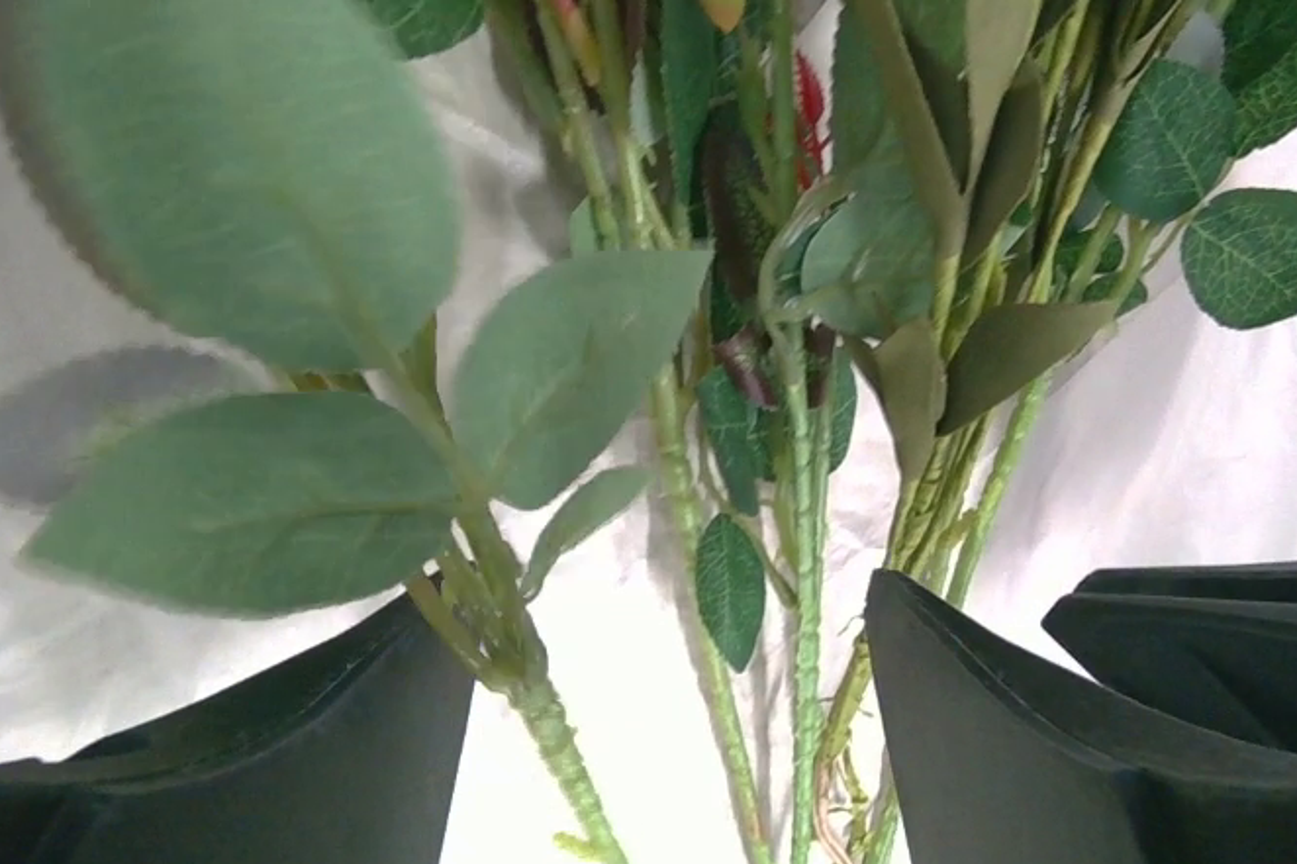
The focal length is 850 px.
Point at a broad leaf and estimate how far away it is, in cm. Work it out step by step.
Position in the image: (263, 508)
Edge pixels: (236, 397), (242, 616)
Span in pixels = √((242 - 236)² + (616 - 397)²) = 219 px
Actual span ≈ 2.9 cm
Distance = focal length × actual span / span in pixels = 850 × 2.9 / 219 = 11.3 cm
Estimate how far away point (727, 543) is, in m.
0.178
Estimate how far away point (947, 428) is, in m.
0.151
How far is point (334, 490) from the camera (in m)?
0.111
